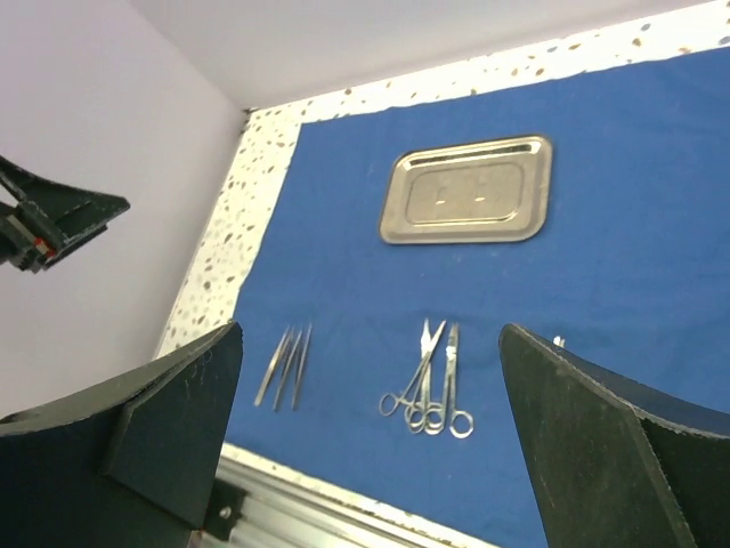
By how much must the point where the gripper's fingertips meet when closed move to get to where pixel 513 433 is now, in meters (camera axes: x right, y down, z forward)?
(0.153, 0.147, 0.335)

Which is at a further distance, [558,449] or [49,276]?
[49,276]

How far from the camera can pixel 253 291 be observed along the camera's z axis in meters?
0.78

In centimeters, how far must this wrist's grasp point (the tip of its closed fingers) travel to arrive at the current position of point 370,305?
49.2

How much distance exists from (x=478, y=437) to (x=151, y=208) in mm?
757

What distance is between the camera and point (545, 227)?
55.5 centimetres

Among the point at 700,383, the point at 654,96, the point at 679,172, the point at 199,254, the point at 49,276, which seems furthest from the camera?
the point at 199,254

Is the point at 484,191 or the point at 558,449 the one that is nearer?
the point at 558,449

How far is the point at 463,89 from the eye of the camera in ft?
2.38

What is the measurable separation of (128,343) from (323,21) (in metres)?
0.70

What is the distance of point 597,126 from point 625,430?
1.969ft

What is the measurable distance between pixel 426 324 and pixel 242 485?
35.0 cm

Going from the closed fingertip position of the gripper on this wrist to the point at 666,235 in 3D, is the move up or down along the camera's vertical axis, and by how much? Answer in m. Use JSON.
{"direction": "up", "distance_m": 0.067}

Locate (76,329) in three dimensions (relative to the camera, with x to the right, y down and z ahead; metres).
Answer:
(-0.528, 0.085, 0.788)

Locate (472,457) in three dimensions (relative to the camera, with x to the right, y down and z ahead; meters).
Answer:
(0.109, 0.195, 0.496)

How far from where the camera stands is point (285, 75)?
92.4cm

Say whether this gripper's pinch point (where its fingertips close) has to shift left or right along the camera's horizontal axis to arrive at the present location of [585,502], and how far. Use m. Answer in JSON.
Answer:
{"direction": "right", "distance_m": 0.044}

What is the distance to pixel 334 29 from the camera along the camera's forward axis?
0.78m

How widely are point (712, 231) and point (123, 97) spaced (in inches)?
37.52

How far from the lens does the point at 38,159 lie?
2.390 feet

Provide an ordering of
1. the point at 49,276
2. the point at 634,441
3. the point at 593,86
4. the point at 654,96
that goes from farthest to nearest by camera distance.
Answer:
1. the point at 49,276
2. the point at 593,86
3. the point at 654,96
4. the point at 634,441

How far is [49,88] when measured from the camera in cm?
73.6

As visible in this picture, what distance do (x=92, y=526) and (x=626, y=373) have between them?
1.598ft

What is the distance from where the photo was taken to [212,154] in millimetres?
1010

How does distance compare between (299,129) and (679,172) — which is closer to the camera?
(679,172)

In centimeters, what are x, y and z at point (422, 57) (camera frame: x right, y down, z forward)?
(8.5, -39.4, 78.6)

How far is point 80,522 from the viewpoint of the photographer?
70 mm
